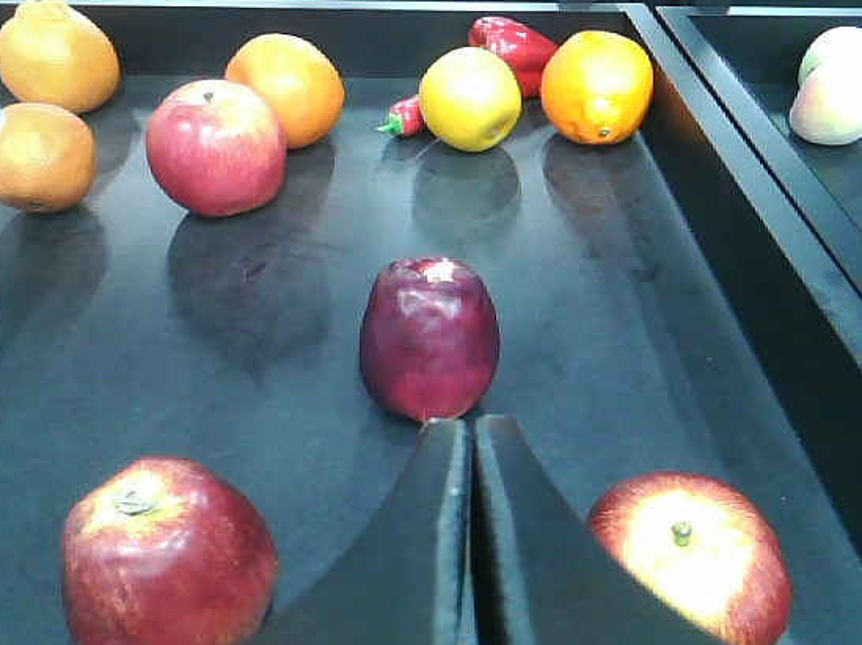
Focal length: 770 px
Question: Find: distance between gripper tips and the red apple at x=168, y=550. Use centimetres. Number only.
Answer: 19.2

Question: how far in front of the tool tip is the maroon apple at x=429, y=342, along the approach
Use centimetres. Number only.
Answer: 24.0

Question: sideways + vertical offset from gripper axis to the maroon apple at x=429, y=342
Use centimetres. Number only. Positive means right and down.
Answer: -1.5, 9.2

